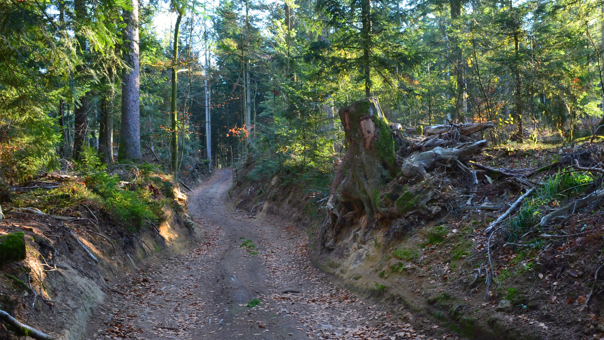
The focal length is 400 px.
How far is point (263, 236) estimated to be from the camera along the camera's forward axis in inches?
776

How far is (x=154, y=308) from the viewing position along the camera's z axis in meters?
9.26

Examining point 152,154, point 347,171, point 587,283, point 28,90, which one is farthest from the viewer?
point 152,154

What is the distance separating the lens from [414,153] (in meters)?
12.2

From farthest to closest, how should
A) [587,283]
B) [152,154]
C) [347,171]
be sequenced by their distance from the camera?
[152,154]
[347,171]
[587,283]

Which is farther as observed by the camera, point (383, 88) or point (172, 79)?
point (172, 79)

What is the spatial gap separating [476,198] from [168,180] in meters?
13.3

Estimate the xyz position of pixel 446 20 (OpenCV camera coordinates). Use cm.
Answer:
(790, -809, 2154)

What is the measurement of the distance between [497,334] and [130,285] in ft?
28.1

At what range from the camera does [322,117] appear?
2002 cm

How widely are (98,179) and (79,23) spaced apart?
4.87m

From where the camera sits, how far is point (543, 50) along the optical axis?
1519cm

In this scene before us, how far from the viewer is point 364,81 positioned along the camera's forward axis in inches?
653

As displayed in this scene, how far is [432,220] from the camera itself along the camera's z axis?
9.83 meters

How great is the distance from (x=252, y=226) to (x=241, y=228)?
97 centimetres

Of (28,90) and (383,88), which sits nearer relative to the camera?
(28,90)

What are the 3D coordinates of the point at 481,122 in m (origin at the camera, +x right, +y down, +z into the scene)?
(5.69, -1.49, 12.31)

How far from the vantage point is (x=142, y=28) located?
18.4 m

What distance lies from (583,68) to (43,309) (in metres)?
20.1

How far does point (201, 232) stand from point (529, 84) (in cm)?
1554

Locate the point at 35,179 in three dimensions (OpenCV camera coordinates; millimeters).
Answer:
(-6738, 267, 10782)

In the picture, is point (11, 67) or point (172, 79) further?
point (172, 79)

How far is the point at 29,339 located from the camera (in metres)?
5.38
